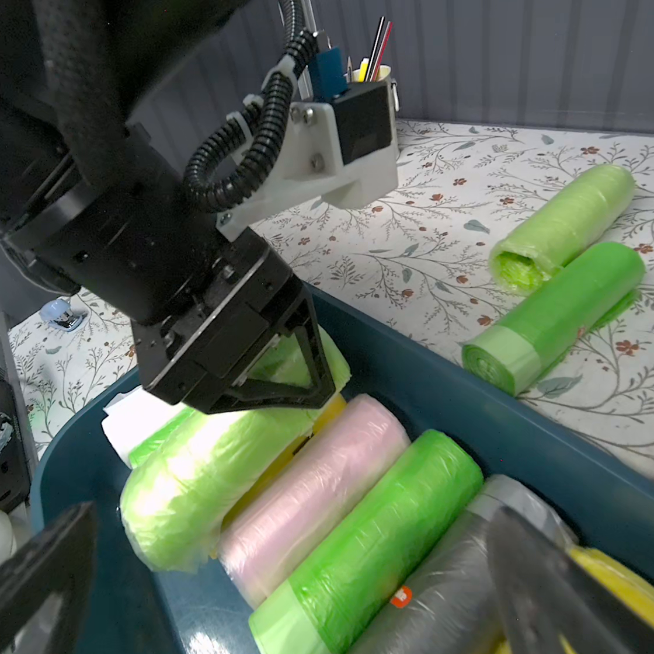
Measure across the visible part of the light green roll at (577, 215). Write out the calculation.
Real span: about 14.5 cm
Edge pixels: (497, 283), (629, 171)
Span in the image = sqrt((629 - 497)^2 + (283 - 171)^2) = 173 px
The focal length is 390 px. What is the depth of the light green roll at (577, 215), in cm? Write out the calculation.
Depth = focal length * real span / span in the image = 390 * 14.5 / 173 = 32.7 cm
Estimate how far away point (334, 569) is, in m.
0.202
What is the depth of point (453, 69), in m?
0.622
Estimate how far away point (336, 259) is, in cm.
46.7
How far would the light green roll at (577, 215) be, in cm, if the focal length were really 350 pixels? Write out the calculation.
Depth = focal length * real span / span in the image = 350 * 14.5 / 173 = 29.3 cm
